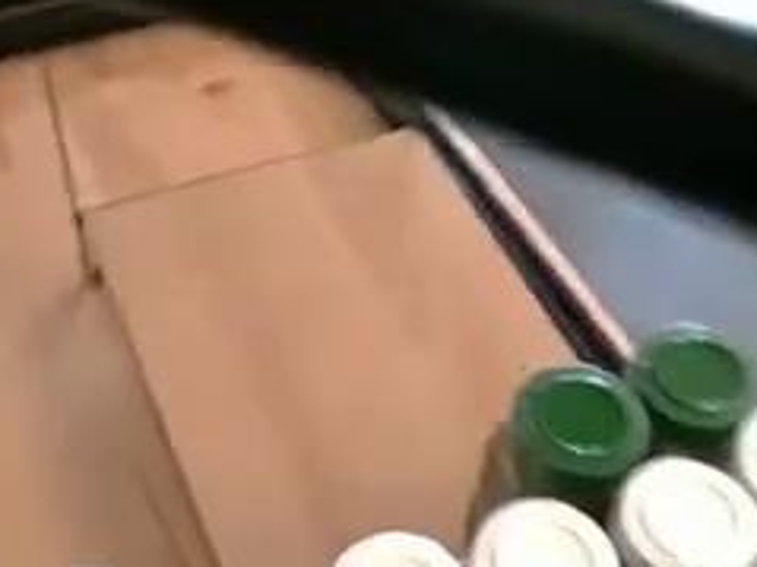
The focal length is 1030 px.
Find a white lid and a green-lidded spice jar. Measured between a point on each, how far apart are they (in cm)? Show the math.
White lid: at (543, 555), depth ~ 31.2 cm
Green-lidded spice jar: at (571, 438), depth ~ 33.6 cm
Difference across the image ~ 3.9 cm
Depth difference = 33.6 - 31.2 = 2.4 cm
Distance = sqrt(difference across the image**2 + depth difference**2) = sqrt(3.9**2 + 2.4**2) = 4.6 cm
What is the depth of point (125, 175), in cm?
62.9
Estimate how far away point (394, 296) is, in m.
0.516
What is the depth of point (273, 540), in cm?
43.6
